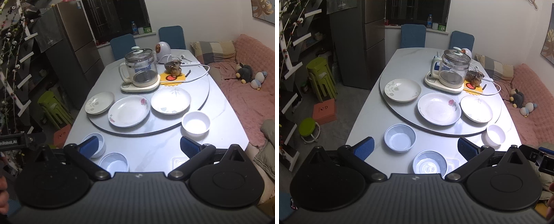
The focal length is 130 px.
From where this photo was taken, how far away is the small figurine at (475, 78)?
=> 77.5cm
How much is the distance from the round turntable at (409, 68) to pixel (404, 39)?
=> 103.7cm
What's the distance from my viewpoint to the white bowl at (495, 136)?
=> 56.6cm
